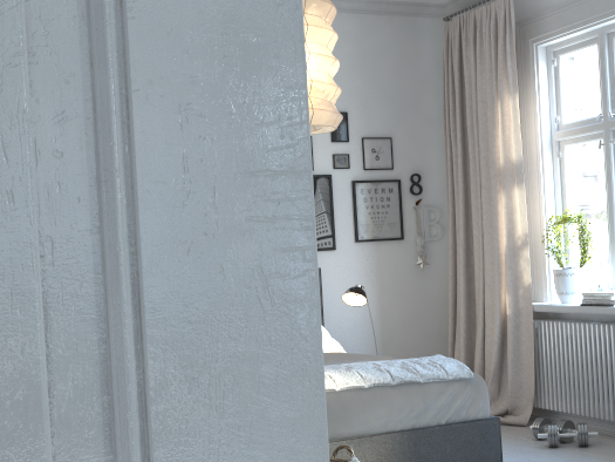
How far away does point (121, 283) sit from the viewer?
0.65 metres

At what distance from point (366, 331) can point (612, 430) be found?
1.85 metres

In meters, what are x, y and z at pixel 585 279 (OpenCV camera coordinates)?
(1.65, 0.29, 6.09)

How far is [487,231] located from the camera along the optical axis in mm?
6548

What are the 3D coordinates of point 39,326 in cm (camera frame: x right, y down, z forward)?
(-16, 6, 63)

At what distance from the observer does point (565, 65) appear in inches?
251

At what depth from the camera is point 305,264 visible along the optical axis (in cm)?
70

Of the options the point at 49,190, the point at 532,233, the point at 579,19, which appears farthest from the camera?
the point at 532,233

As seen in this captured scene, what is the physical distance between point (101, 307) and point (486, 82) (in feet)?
19.8

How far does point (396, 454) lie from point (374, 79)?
323cm

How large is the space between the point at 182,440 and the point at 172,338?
0.07m

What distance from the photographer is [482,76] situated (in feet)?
21.6

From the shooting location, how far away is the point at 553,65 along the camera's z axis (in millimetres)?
6408

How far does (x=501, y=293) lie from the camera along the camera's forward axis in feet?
21.0

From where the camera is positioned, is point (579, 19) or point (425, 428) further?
point (579, 19)

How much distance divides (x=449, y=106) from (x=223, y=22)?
640 centimetres

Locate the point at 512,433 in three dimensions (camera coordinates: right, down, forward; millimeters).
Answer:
(1223, 1206, 6111)

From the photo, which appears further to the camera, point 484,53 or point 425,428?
point 484,53

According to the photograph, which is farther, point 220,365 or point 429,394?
point 429,394

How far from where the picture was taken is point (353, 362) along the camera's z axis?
4.92m

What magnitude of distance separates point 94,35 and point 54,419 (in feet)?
0.78

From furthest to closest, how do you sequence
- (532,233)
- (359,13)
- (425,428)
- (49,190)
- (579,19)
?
1. (359,13)
2. (532,233)
3. (579,19)
4. (425,428)
5. (49,190)

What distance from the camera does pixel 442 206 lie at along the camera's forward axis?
23.9 ft
